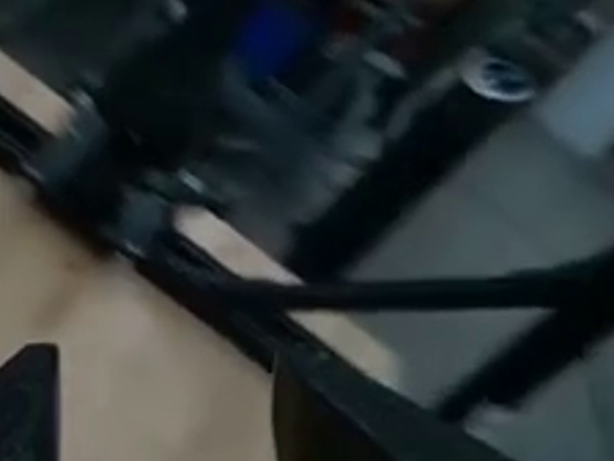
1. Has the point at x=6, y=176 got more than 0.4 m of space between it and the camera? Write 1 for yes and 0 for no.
1
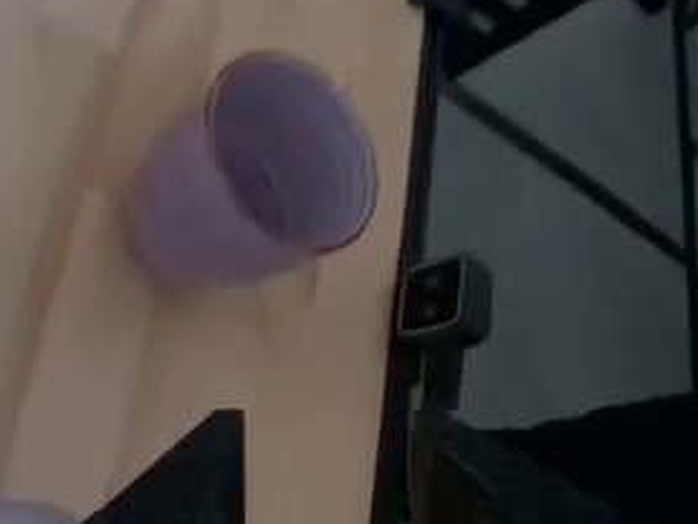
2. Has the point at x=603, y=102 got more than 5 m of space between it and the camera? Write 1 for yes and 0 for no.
0
